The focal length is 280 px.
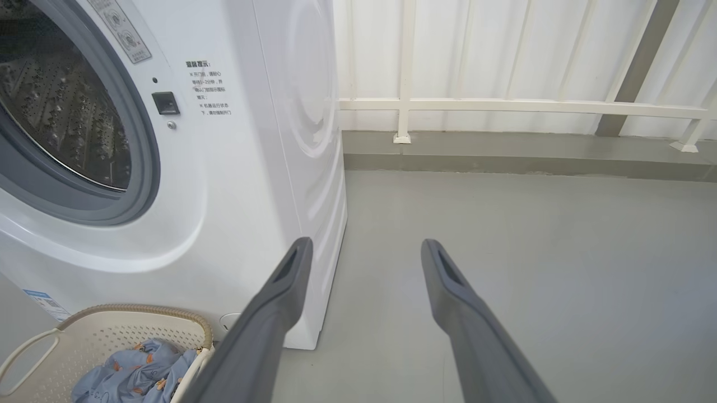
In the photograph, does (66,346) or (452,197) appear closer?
(66,346)

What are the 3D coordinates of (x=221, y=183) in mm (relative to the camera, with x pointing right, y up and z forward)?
(-148, 19, 301)

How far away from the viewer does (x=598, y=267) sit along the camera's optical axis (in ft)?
2.132

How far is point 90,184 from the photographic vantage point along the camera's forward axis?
1.431 ft

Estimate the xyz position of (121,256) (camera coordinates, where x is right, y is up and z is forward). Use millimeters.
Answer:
(-367, -84, 423)

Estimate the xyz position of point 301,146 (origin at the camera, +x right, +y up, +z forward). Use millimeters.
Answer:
(-80, 78, 392)

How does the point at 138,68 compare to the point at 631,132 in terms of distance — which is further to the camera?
the point at 631,132

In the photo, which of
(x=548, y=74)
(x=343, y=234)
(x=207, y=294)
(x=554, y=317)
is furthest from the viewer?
(x=548, y=74)

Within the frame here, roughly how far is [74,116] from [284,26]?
451 millimetres

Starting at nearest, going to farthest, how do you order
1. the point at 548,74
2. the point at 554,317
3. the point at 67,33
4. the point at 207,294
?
the point at 67,33 → the point at 207,294 → the point at 554,317 → the point at 548,74

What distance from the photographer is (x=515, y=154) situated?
1032 millimetres

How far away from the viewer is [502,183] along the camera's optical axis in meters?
0.990

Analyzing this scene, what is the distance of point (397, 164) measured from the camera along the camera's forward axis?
1089mm

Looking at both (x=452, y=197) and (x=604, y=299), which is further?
(x=452, y=197)

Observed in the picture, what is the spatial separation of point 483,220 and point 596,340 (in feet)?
1.268

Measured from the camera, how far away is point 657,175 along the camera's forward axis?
94.8 centimetres

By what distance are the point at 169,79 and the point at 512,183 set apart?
3.383 feet

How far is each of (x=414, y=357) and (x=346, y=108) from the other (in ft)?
2.906

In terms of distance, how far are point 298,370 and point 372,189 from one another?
633 mm

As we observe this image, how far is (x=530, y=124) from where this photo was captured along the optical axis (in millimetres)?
1162

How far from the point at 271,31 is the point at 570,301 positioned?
2.386 feet

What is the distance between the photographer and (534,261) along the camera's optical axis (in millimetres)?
680

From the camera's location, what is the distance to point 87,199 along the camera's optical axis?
0.404 m
